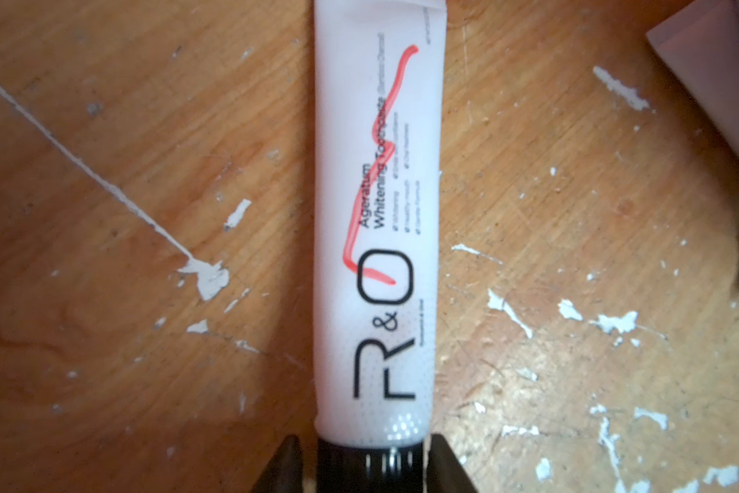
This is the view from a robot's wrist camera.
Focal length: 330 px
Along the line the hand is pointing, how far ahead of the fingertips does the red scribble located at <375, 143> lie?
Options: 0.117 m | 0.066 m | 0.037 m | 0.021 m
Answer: 0.037 m
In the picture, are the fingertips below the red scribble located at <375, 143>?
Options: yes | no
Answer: yes
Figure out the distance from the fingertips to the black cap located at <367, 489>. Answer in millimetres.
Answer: 16 mm
